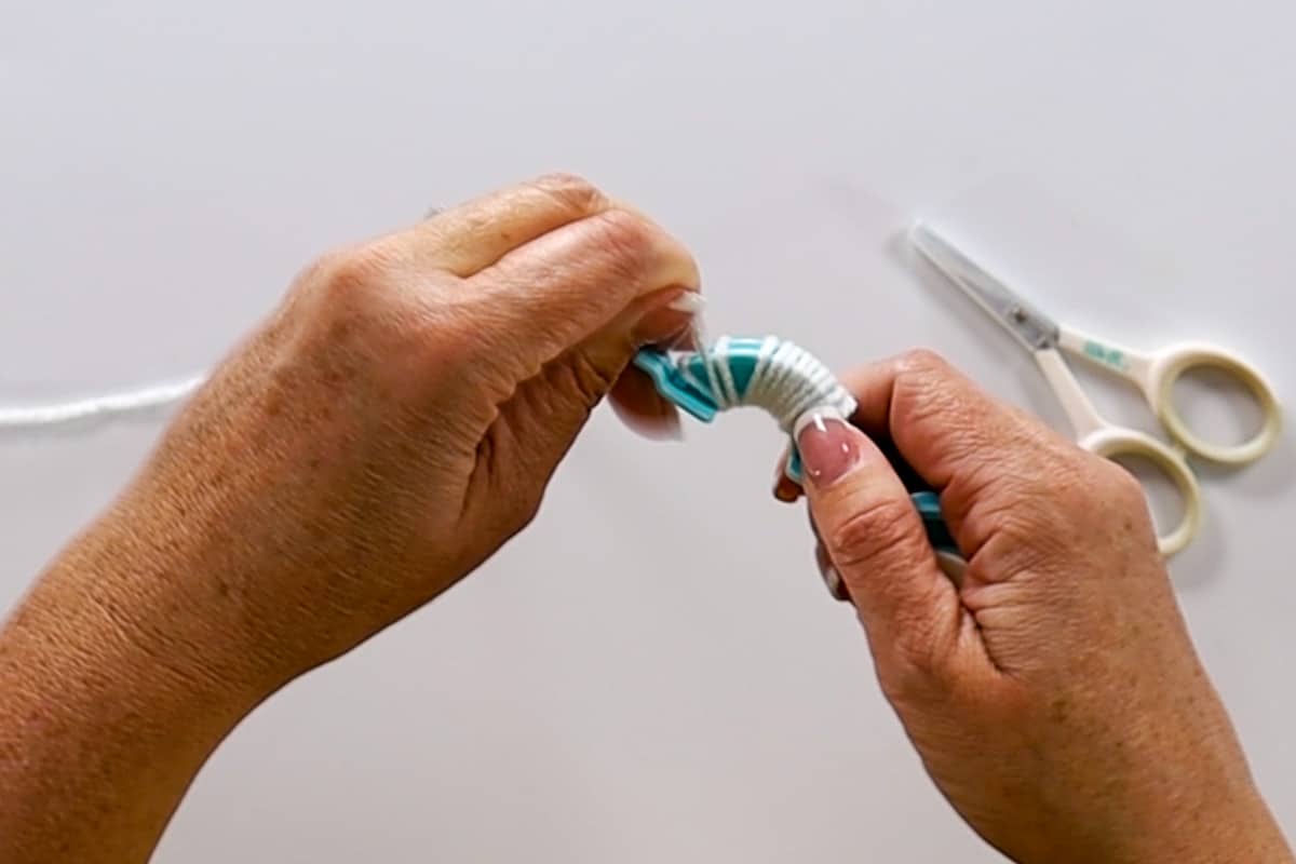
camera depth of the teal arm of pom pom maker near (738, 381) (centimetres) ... 51.1
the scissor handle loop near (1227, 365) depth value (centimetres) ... 64.1
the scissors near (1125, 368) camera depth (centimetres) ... 63.7
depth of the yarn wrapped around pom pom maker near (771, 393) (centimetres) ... 51.2
